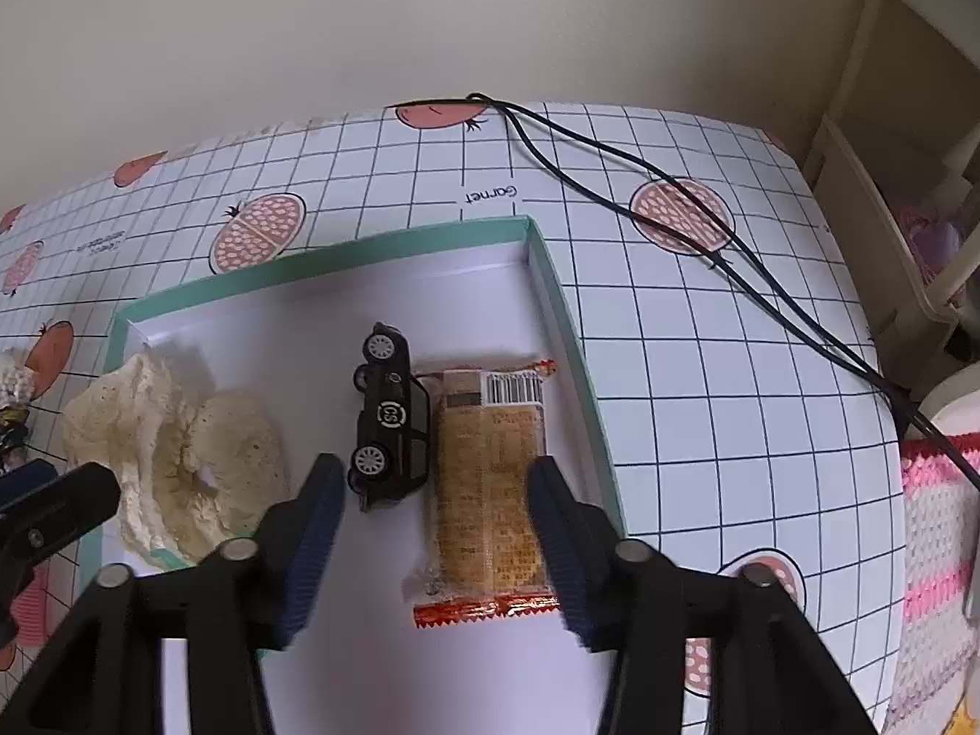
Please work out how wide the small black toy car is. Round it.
My estimate is 2 cm.
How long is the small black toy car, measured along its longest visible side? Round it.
I'd put the small black toy car at 6 cm.
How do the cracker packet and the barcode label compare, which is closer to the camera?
The cracker packet is nearer the lens.
